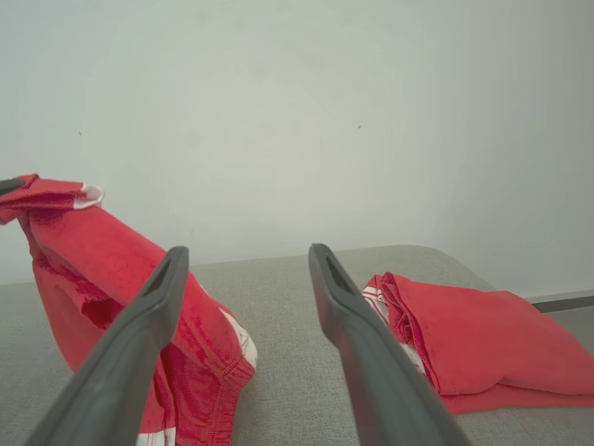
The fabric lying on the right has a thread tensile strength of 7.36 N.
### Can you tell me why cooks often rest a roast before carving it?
So it keeps more of its juices.

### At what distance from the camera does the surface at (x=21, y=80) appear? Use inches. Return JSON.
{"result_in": 20.8}

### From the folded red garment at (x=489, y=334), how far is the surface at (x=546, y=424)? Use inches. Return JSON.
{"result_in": 3.3}

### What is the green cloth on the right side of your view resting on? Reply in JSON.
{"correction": "the cloth on the right is red, not green", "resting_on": "a grey surface"}

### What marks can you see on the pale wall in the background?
The wall is mostly plain, with a few tiny dark specks on it.

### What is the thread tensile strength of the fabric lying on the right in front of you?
Its thread tensile strength is 7.36 N.

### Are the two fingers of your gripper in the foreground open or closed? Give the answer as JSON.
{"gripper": "open"}

